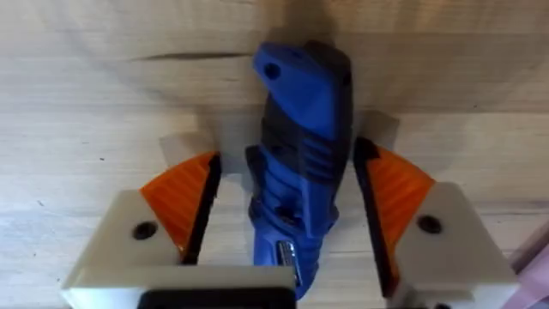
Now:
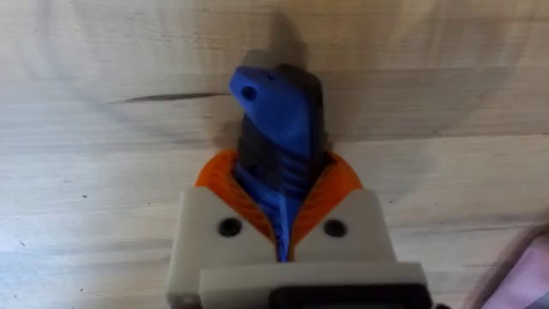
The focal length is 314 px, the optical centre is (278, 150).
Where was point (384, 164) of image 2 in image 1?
[416, 139]
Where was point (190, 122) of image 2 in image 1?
[212, 84]
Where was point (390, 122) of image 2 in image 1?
[428, 93]
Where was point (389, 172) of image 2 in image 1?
[420, 148]
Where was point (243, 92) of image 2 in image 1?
moved
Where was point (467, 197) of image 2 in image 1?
[501, 179]
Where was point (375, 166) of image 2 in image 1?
[405, 141]
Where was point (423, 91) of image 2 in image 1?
[468, 59]
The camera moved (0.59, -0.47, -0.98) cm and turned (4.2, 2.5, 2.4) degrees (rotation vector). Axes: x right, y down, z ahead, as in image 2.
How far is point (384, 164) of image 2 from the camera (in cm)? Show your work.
In image 1: (416, 139)
Lens distortion: small
Corrected for the turn = (416, 139) rotated by (-4.2, -2.5, -2.4) degrees = (400, 157)
Shift in x = 400 - 384 = 16 px
Pixels from centre = 400 - 278 = 122 px
Depth = (focal length * move right - pixels from centre * move ahead) / shift = (314 * 0.59 - 122 * (-0.98)) / 16 = (185.26 - (-119.56)) / 16 = 304.82 / 16 = 19.1 cm
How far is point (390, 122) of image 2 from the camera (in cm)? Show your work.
In image 1: (428, 93)
Lens distortion: small
Corrected for the turn = (428, 93) rotated by (-4.2, -2.5, -2.4) degrees = (408, 112)
Shift in x = 408 - 390 = 18 px
Pixels from centre = 408 - 278 = 130 px
Depth = (focal length * move right - pixels from centre * move ahead) / shift = (314 * 0.59 - 130 * (-0.98)) / 18 = (185.26 - (-127.4)) / 18 = 312.66 / 18 = 17.4 cm
